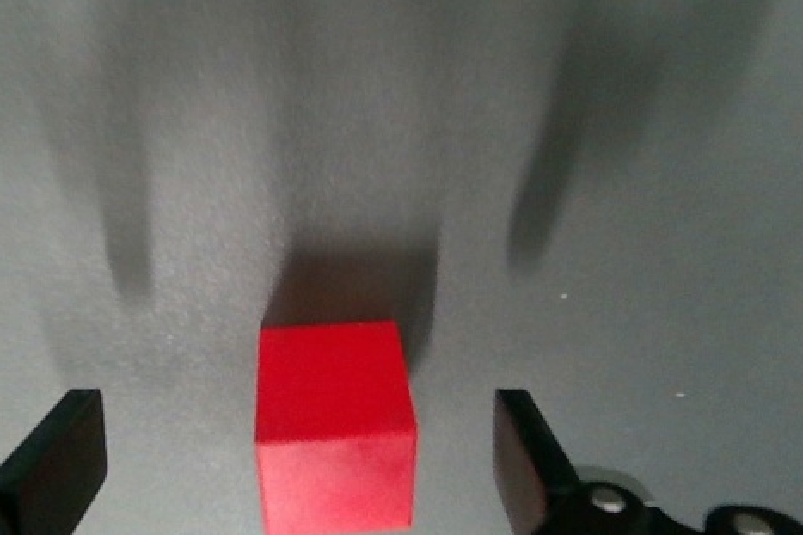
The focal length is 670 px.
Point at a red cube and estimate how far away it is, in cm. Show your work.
Position in the image: (334, 405)
Edges: (329, 325), (342, 531)
Span in the image = sqrt((342 - 329)^2 + (531 - 325)^2) = 206 px
Physical span: about 4.5 cm
Depth = focal length * physical span / span in the image = 670 * 4.5 / 206 = 14.6 cm
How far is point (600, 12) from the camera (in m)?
0.129
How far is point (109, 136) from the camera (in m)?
0.136
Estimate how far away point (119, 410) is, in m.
0.173
